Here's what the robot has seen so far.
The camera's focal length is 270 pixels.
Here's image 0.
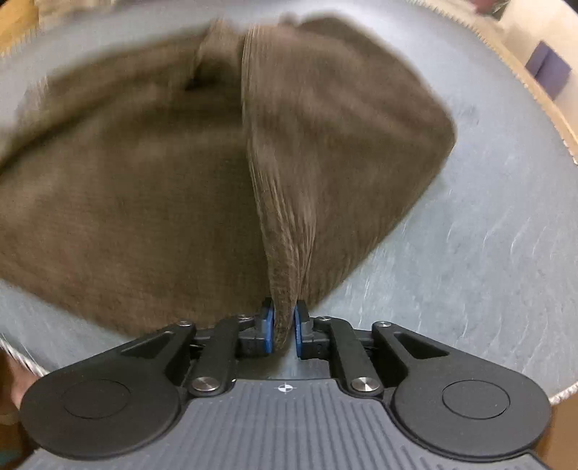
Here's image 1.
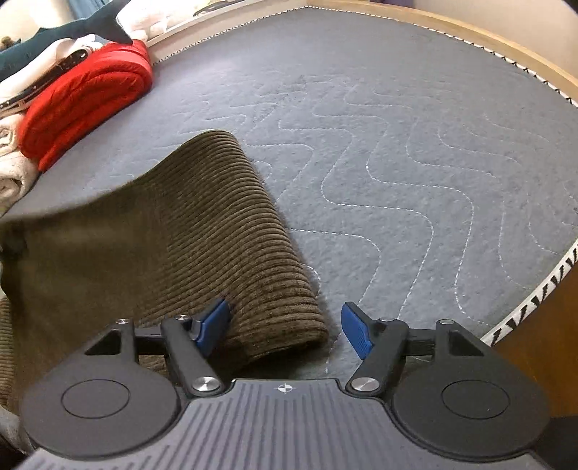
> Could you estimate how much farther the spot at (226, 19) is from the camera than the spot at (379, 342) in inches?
35
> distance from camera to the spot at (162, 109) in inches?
22
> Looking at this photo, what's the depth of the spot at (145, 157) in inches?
17
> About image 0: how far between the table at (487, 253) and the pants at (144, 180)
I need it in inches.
13
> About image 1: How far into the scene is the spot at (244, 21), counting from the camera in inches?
40
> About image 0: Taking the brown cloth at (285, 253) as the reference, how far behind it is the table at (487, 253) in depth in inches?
4
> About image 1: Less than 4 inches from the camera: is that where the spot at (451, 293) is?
No.
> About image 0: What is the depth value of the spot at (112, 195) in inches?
6
